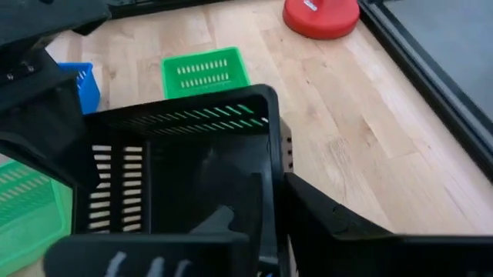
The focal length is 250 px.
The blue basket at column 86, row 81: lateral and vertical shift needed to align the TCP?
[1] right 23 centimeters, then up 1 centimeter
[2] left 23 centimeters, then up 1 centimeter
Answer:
[2] left 23 centimeters, then up 1 centimeter
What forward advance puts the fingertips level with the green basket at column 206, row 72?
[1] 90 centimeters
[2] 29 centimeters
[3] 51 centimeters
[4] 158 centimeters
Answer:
[2] 29 centimeters
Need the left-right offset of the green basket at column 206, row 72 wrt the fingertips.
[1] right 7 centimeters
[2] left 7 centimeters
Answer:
[2] left 7 centimeters
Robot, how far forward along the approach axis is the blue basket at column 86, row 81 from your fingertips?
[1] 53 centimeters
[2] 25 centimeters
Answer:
[2] 25 centimeters
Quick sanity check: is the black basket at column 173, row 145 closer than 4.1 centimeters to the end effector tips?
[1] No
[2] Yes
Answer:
[1] No
